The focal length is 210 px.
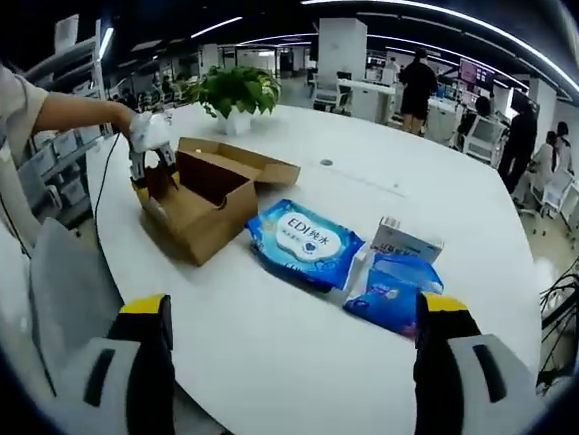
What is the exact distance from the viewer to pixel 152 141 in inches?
12.08

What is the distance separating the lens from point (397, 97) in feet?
7.731

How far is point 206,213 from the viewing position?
29.8 centimetres

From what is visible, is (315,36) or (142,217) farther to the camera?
(315,36)

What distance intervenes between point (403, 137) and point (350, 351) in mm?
898

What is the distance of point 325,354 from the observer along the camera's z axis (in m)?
0.222

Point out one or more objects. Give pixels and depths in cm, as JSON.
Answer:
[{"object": "smaller blue pack", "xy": [394, 294], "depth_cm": 22.6}, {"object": "white table", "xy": [272, 349], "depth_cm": 23.0}, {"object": "small white carton", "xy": [407, 241], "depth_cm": 29.5}, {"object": "potted plant", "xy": [234, 91], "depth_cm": 65.8}, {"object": "blue wipes pack", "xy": [305, 241], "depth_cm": 32.3}]

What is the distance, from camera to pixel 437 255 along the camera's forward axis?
0.271 metres

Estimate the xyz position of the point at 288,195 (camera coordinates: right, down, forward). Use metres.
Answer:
(-0.002, -0.050, 0.475)

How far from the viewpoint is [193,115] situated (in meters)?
1.192

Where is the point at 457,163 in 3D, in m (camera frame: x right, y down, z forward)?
(0.682, -0.208, 0.633)

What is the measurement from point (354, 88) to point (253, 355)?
3.323 m

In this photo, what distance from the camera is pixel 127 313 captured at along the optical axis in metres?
0.072

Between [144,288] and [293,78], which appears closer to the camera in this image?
[144,288]

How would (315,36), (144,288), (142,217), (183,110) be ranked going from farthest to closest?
(315,36) > (183,110) > (142,217) > (144,288)

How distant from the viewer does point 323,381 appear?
7.65 inches

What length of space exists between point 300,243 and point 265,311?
0.115m

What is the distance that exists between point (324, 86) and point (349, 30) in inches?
110.68
